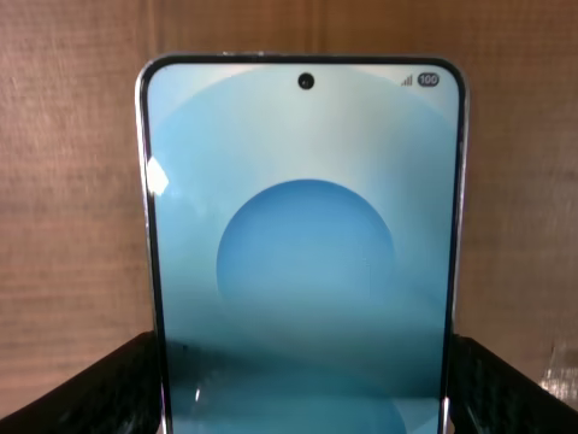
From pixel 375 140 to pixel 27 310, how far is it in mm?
92

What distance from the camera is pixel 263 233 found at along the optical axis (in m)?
0.085

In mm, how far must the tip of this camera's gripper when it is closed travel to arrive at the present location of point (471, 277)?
47

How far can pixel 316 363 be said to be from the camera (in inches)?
3.53

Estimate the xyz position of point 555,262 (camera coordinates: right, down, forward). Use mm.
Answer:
(70, 12, 98)

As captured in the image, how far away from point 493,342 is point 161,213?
0.090 meters

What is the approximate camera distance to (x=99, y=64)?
88 mm

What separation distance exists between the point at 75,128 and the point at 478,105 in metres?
0.094

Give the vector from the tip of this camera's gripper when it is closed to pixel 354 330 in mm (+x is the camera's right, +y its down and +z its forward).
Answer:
(11, -8, -7)

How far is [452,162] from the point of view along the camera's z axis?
0.083 m

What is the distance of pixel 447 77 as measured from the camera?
80 millimetres

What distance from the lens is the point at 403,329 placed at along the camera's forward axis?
0.290 feet

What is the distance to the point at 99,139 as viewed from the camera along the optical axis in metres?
0.091

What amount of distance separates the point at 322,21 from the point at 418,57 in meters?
0.023

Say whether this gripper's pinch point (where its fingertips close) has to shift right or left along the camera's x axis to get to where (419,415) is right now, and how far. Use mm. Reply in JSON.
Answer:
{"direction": "right", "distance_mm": 27}

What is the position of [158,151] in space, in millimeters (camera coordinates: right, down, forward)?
(-27, -14, 84)

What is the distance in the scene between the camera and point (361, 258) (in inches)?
3.38

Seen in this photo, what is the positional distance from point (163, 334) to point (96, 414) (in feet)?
0.073

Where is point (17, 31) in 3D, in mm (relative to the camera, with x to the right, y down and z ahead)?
(-59, -40, 87)

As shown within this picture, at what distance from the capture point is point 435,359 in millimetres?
90

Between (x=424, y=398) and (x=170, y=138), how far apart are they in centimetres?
8.3
